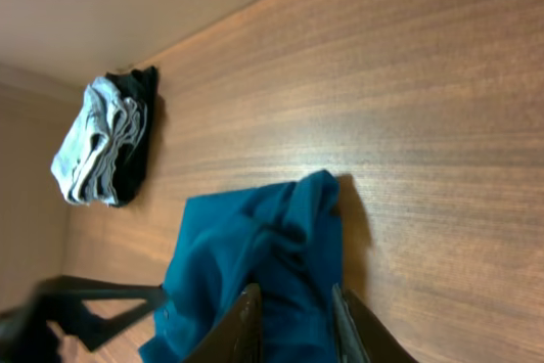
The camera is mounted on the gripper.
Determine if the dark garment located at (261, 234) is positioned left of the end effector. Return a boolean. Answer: True
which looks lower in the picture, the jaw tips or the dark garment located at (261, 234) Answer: The jaw tips.
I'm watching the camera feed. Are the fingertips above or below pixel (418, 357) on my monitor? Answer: Above.
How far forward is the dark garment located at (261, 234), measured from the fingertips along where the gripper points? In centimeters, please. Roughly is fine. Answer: About 16 cm.
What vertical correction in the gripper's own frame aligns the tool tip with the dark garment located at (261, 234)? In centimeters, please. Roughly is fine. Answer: Down 9 cm.
